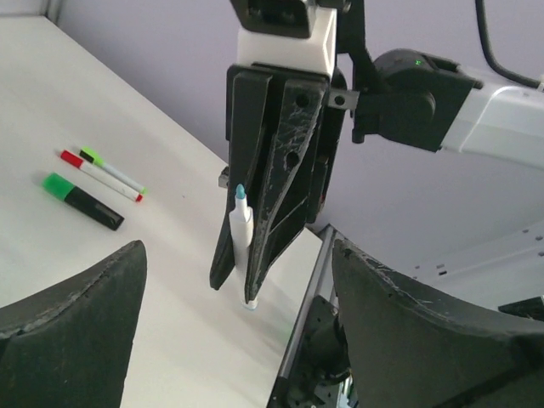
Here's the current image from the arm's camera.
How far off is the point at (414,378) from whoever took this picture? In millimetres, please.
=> 80 mm
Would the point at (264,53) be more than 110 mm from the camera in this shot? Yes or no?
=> yes
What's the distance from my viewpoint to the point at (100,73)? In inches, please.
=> 26.3 in
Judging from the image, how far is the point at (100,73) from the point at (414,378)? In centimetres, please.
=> 74.3 cm
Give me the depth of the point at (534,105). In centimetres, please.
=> 27.6 cm
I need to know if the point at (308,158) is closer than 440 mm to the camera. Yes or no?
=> yes
